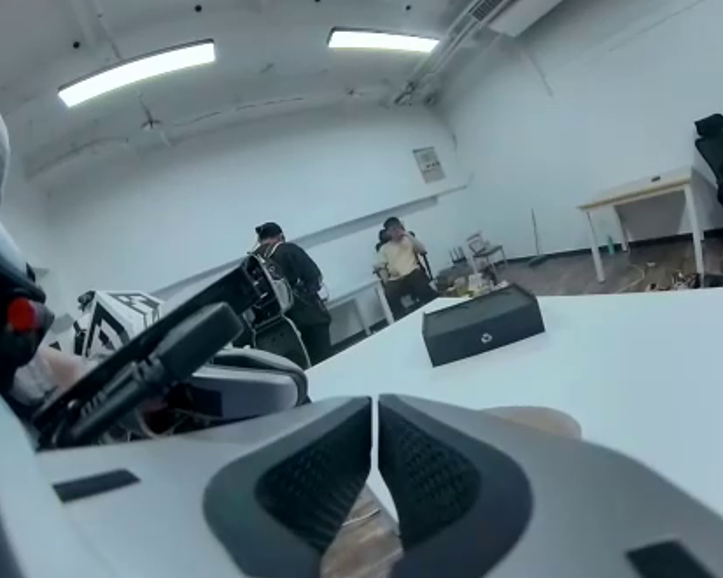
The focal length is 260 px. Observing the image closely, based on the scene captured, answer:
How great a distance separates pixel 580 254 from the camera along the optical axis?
9.052 feet

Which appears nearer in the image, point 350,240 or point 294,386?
point 294,386

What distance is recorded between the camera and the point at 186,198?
254.9 centimetres

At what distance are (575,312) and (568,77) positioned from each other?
3.344 m

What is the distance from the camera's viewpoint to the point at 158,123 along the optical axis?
76.37 inches

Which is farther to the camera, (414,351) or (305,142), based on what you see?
(305,142)

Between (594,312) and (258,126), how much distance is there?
357.0 cm

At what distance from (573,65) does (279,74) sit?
3.319 metres

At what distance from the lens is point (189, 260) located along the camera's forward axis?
2.604 metres

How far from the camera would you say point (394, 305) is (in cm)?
307.0

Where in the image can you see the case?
[540, 422]

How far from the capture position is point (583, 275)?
2.223m

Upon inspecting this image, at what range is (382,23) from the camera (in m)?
2.067

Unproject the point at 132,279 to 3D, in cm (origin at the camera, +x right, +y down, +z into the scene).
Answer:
(-247.3, -5.3, 236.9)

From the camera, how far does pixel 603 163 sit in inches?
81.47

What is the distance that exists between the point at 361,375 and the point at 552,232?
356.7 cm

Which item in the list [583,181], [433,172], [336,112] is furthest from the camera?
[433,172]

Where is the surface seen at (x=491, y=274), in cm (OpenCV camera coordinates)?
(182.8, -19.0, 349.6)
